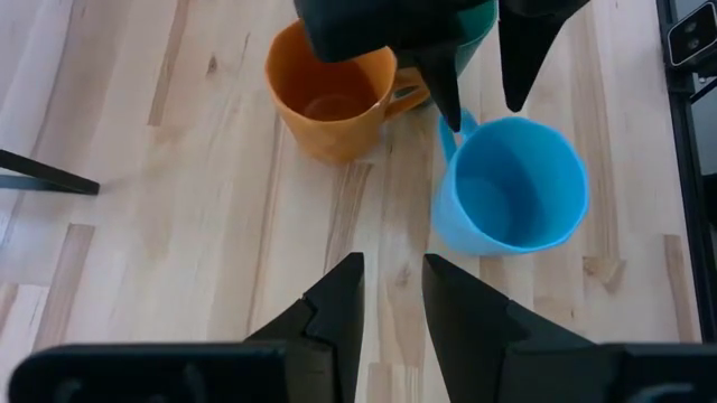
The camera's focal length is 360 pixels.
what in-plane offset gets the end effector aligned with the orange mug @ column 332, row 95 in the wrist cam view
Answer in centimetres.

3.8 left / 3.6 up

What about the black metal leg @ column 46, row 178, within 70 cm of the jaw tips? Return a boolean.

true

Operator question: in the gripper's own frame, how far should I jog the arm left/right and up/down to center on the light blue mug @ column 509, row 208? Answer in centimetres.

11.5 right / 5.3 down

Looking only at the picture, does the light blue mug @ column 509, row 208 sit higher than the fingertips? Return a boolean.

true

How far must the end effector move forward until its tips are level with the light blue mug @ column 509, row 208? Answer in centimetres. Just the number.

19.3

